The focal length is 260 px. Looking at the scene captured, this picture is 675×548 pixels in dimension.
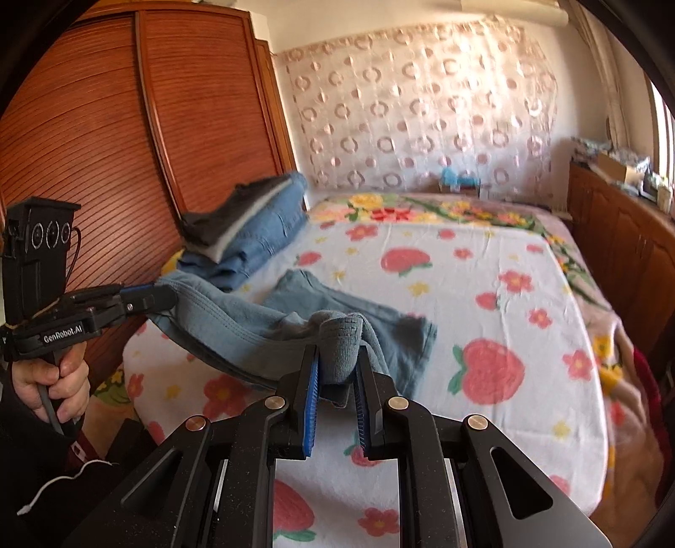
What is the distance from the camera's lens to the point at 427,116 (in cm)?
160.4

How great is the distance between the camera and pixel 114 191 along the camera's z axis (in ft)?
2.093

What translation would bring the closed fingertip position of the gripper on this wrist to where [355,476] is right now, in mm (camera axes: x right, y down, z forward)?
(17, 110, 60)

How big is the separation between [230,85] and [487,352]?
142.6cm

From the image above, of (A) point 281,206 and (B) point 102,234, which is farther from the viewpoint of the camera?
(B) point 102,234

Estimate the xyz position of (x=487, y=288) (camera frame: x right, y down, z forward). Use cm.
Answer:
(21.1, -1.0, 33.7)

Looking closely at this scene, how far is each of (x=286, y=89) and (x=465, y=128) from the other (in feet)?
4.852

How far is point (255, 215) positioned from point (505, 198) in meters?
1.972

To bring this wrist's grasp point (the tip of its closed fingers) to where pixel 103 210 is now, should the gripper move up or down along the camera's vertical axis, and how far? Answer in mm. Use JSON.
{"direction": "up", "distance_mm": 310}

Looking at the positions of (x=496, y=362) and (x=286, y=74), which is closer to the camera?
(x=496, y=362)

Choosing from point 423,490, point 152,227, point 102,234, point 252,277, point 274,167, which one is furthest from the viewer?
point 274,167

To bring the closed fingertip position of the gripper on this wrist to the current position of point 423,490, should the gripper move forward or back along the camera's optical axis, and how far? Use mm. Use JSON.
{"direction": "back", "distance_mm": 83}

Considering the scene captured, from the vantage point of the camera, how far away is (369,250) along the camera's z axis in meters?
0.463

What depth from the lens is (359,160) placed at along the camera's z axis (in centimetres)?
204.7

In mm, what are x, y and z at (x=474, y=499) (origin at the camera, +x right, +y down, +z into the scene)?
(35, 50, 47)

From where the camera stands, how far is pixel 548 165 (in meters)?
1.345

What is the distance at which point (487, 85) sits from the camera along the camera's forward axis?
123.6 cm

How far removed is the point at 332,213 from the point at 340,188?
100.0 cm

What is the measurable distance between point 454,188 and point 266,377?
6.554 ft

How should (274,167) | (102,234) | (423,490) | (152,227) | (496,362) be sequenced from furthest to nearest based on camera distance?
(274,167)
(152,227)
(102,234)
(496,362)
(423,490)

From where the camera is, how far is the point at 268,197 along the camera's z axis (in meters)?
0.472

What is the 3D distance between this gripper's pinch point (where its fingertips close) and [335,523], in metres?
0.140

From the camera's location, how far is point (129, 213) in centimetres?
71.4

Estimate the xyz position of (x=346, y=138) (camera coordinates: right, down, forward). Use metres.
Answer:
(0.111, -1.266, 1.954)

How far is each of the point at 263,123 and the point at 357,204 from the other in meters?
0.694

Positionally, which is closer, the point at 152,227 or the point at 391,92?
the point at 152,227

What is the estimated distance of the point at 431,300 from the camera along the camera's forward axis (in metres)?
0.339
